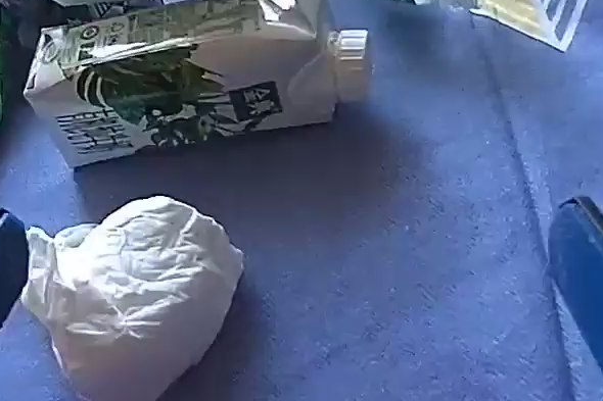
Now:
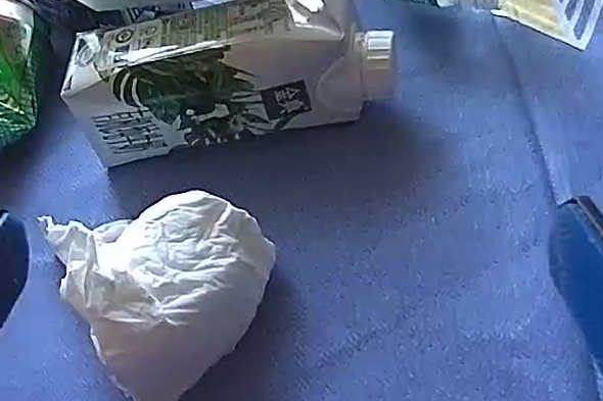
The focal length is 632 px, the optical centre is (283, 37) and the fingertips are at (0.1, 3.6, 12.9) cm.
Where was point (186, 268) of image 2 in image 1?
[150, 278]
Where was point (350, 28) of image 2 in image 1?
[322, 27]
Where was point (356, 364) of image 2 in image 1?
[325, 379]
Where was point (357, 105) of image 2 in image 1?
[329, 107]
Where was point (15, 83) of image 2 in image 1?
out of view
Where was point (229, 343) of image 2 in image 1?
[194, 356]
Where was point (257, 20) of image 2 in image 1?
[226, 18]
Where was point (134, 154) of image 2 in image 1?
[100, 155]
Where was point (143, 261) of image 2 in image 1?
[106, 270]
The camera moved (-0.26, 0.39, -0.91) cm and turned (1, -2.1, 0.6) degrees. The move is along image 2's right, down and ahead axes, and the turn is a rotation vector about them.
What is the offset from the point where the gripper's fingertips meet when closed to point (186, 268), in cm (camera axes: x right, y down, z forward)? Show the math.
Match in image 1: (150, 278)
Lens distortion: too large to triangulate
Depth by eye ≈ 19.0 cm
Right of the camera ≈ -3.1 cm
Down from the camera ≈ 7.4 cm
From the fingertips = (right, down, depth) - fingertips = (-3.1, 7.4, 19.0) - (0.1, 3.6, 12.9) = (-3.2, 3.8, 6.1) cm
Between the fingers? no
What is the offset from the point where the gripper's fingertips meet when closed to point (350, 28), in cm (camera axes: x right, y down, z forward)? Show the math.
Match in image 1: (322, 27)
Lens distortion: small
Without the rotation = (322, 27) rotated by (-1, 2.1, -0.6) degrees = (345, 37)
Parallax in y = 37 - 28 = 9 px, too small to triangulate
Depth by eye ≈ 24.7 cm
Right of the camera = (x - centre x) × depth / focal length = (350 - 283) × 24.7 / 632 = 2.6 cm
Down from the camera = (y - centre y) × depth / focal length = (28 - 37) × 24.7 / 632 = -0.4 cm
From the fingertips = (right, down, depth) - fingertips = (2.6, -0.4, 24.7) - (0.1, 3.6, 12.9) = (2.5, -4.0, 11.8) cm
Between the fingers? no
